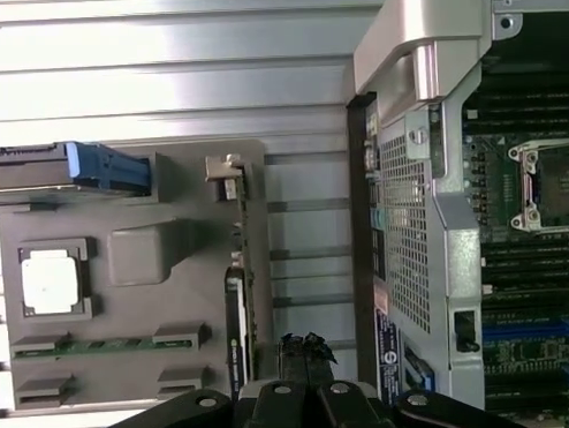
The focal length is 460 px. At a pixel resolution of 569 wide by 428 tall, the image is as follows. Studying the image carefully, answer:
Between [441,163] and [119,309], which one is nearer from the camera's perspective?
[441,163]

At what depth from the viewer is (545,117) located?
0.361 m

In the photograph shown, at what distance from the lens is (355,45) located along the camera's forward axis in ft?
1.231

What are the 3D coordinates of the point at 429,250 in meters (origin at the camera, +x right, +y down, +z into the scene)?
(0.075, 0.019, 0.235)

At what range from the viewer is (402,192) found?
0.905 feet

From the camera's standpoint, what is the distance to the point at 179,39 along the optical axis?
372 millimetres

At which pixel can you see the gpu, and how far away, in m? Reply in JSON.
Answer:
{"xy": [240, 301], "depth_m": 0.296}

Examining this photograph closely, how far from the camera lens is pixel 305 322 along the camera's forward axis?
0.382 meters

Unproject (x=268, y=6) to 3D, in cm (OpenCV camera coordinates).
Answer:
(-1.3, -17.1, 37.3)

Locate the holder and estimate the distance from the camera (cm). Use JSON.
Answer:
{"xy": [148, 256], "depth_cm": 23.0}

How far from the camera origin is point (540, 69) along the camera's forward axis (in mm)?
351

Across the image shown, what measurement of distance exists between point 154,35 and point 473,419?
366mm

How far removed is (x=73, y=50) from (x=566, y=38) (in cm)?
35.7

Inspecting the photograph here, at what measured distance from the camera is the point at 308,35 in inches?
14.72

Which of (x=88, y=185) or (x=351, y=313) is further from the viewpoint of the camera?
(x=351, y=313)

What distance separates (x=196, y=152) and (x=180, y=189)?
0.107 ft

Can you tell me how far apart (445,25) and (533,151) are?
19.7 centimetres

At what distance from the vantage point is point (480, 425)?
0.093 m

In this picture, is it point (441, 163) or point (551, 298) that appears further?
point (551, 298)
